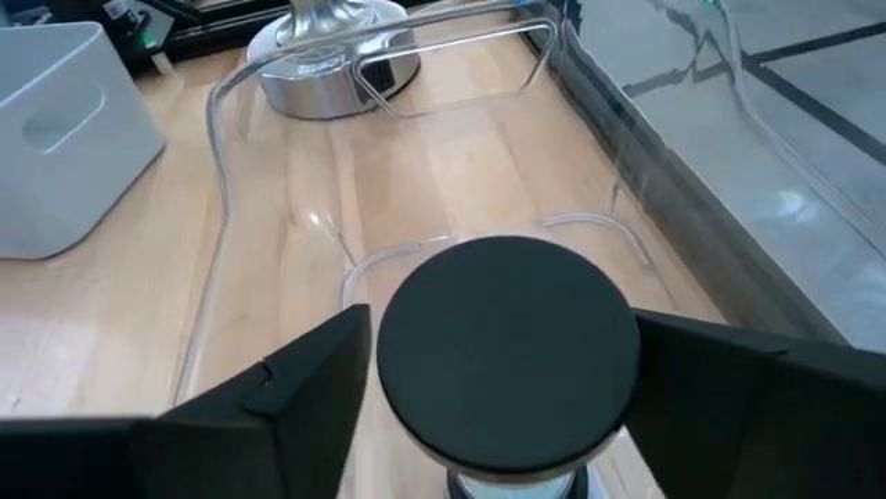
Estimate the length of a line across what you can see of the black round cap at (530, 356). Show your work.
Real span ~ 4.4 cm
Opposite edges: (378, 356), (638, 356)
Span in pixels = 638 - 378 = 260 px
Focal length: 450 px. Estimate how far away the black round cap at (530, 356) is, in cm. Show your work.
Depth = focal length * real span / span in pixels = 450 * 4.4 / 260 = 7.6 cm
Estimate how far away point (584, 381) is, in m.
0.072
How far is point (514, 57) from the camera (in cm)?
34.1
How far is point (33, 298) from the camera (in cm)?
25.0
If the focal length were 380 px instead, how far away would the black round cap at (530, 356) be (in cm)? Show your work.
Depth = focal length * real span / span in pixels = 380 * 4.4 / 260 = 6.4 cm
